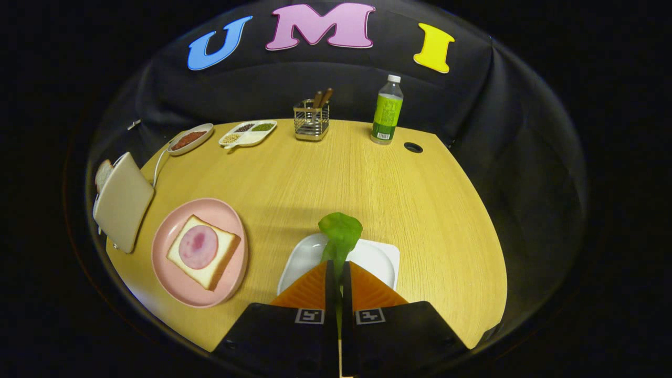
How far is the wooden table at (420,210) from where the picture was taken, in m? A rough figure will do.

0.29 m

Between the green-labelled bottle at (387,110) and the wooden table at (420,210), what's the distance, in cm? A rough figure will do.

27 cm

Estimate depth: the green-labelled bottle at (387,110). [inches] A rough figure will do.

14 in

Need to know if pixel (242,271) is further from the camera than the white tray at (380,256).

nope

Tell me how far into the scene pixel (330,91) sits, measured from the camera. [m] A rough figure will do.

0.28 m

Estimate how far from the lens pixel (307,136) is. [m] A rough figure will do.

0.42 m

